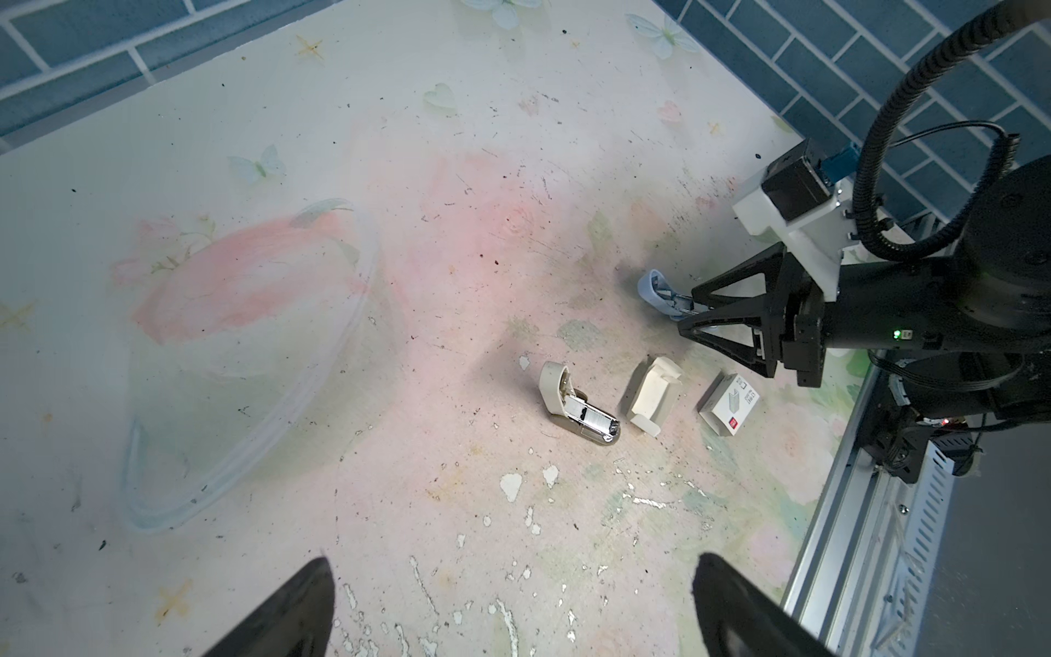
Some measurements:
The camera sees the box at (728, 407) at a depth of 0.35 m.
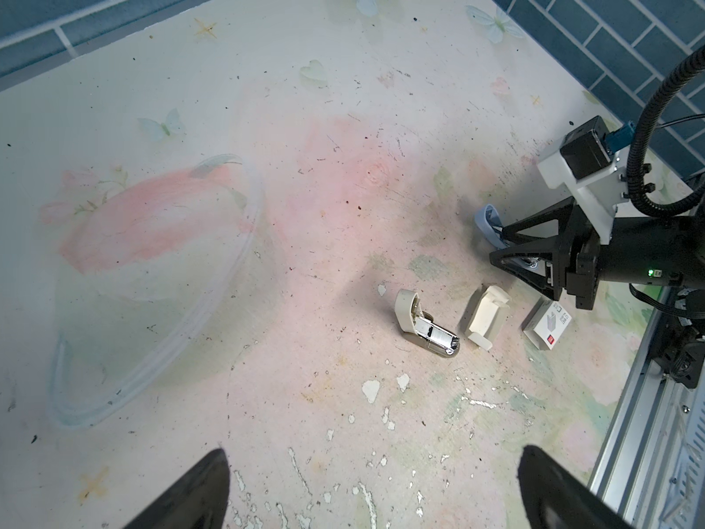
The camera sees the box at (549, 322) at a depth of 0.35 m.
